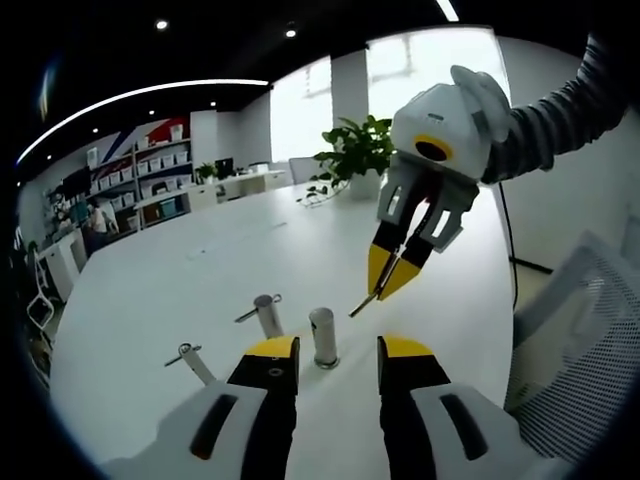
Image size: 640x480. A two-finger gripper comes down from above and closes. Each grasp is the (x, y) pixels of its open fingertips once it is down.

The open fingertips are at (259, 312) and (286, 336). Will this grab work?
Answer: No

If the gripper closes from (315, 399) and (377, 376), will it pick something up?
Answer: No

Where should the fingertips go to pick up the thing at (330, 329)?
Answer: [[300, 341], [346, 337]]

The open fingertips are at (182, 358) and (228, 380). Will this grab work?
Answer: Yes

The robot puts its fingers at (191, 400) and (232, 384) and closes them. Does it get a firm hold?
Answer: No

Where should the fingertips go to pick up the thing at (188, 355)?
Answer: [[180, 374], [228, 363]]

